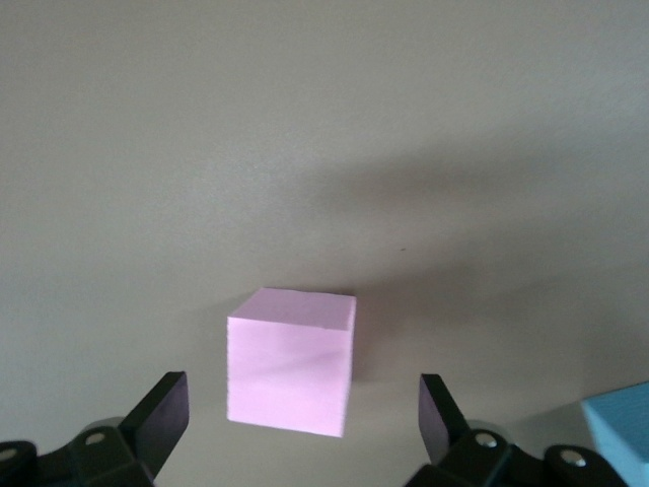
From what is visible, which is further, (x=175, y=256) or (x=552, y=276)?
(x=175, y=256)

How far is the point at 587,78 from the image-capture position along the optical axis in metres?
0.219

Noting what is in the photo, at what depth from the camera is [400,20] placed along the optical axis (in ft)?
0.744

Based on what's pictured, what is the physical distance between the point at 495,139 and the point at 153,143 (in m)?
0.214

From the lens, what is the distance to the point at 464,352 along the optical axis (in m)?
0.251

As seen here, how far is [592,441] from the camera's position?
24.9cm

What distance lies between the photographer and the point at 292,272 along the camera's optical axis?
0.258m

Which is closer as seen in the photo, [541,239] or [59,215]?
[541,239]

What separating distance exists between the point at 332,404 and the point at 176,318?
0.132 m

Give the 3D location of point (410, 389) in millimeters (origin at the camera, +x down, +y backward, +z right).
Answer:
(94, -260, 55)

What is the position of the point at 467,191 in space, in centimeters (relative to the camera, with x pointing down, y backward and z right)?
(-3.4, -23.6, 8.5)

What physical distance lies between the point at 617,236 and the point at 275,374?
21.3cm

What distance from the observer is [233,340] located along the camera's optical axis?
0.673ft

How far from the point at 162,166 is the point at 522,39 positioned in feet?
0.759

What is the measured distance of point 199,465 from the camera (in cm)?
28.9

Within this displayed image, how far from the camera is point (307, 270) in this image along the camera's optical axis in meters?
0.256

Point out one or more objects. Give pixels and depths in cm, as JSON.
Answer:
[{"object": "pink block", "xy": [291, 359], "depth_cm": 20.2}]

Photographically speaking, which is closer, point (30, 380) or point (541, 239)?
point (541, 239)
